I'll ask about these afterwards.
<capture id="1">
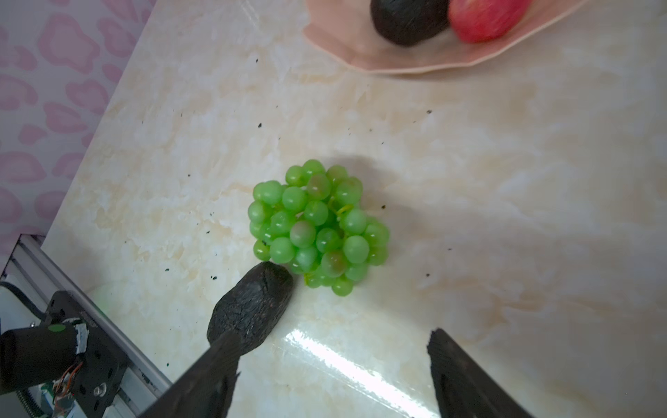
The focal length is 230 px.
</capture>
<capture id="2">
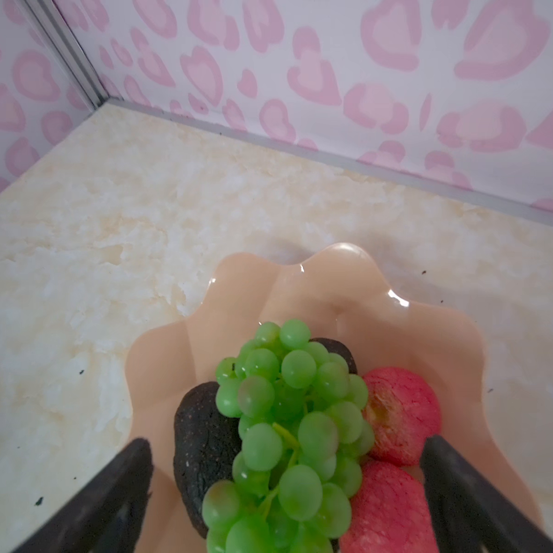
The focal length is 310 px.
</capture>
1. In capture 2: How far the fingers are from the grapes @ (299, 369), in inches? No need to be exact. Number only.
3
